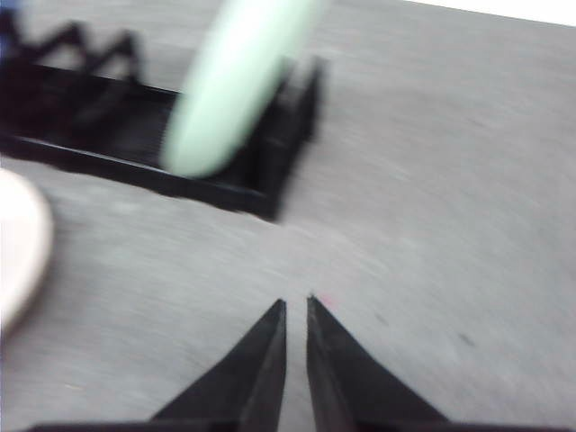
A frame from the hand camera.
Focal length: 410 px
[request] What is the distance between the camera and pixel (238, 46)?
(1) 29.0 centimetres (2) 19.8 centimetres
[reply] (2) 19.8 centimetres
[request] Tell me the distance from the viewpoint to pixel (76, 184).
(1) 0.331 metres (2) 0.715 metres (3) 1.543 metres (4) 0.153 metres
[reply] (1) 0.331 metres
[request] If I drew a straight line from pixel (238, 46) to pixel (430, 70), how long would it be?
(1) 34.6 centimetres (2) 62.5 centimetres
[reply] (1) 34.6 centimetres
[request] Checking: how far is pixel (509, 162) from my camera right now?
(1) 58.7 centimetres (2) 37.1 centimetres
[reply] (2) 37.1 centimetres
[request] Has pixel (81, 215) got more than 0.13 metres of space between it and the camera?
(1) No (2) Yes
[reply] (2) Yes
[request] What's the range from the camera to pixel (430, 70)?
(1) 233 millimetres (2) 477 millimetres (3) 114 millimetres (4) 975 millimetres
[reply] (2) 477 millimetres
